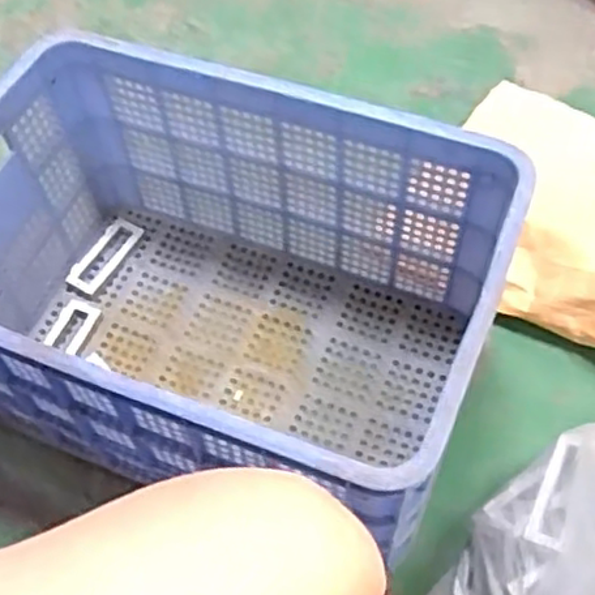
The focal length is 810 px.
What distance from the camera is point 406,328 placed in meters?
0.959

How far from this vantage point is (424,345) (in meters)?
0.947

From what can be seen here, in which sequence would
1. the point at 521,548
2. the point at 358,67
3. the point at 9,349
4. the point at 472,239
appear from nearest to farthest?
the point at 9,349, the point at 521,548, the point at 472,239, the point at 358,67

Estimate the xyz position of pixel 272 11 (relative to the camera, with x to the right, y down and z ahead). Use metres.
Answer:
(-0.040, -0.444, 1.257)

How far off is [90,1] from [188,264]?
22.87 inches

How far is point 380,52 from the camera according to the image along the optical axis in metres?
1.252

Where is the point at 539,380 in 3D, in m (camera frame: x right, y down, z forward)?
(0.279, 0.096, 0.940)

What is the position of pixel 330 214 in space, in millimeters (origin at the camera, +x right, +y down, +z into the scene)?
(37, -94, 918)

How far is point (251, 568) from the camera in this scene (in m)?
0.339

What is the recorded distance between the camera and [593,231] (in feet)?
3.094

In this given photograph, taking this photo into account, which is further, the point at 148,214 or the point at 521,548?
the point at 148,214

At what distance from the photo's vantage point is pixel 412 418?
0.903m

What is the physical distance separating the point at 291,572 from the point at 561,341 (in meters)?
0.685

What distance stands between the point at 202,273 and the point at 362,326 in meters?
0.212

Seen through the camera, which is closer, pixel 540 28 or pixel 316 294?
pixel 316 294

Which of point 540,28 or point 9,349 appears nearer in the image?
point 9,349

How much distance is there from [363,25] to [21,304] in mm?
706

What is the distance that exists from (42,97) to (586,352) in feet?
2.200

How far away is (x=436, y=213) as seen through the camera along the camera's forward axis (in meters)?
0.846

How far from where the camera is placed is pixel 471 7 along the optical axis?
1.257 meters

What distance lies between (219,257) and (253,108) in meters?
0.255

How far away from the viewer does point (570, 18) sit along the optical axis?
1.232 meters

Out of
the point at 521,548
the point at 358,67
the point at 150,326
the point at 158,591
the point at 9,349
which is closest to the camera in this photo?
the point at 158,591
